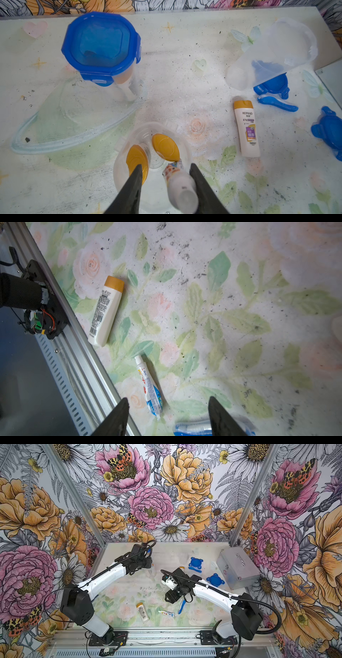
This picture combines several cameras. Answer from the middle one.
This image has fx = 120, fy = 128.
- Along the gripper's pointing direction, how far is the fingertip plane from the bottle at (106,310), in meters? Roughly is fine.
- The bottle at (106,310): 0.14m.
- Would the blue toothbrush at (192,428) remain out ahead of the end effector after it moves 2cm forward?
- yes
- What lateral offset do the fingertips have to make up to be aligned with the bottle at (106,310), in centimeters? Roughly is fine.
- That's 11cm to the left.
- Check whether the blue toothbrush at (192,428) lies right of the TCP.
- yes
